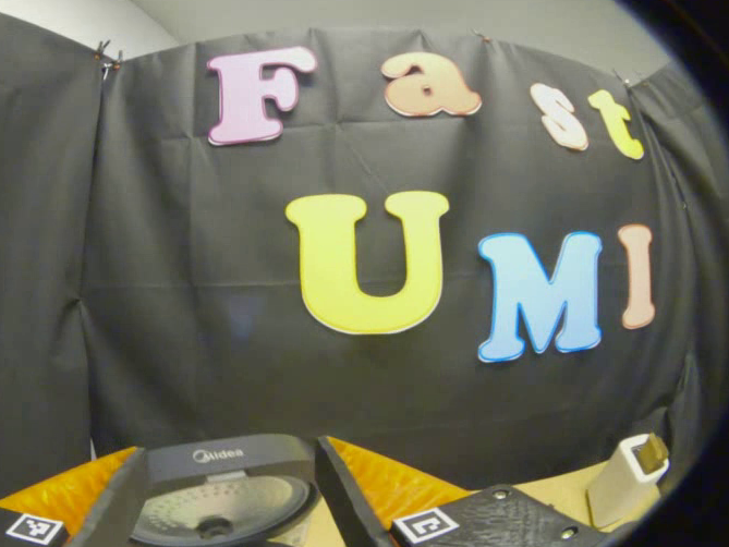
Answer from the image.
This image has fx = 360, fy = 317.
- Please report the distance between the lens and pixel (453,253). Use inches. Tell me briefly.
- Around 30.3 in.
- the depth at pixel (278,203) (inches)? Tell me briefly.
- Looks like 29.4 in.
- Compute the depth of pixel (293,112) in camera coordinates. Use inches. Answer in a sentence.
- Pixel (293,112) sits about 30.0 in away.
- How far is pixel (156,146) from where the picture was taken (inches)? Tell me briefly.
- Close to 28.7 in.
- If you measured straight from pixel (174,216) to pixel (453,253) with a ruler, what would you get (inches)? Tell me briefly.
- Best guess: 25.9 in.
- If you measured straight from pixel (156,146) to pixel (278,203) with a ruler, what would you get (inches)? Tell me briefly.
- Roughly 15.2 in in a straight line.
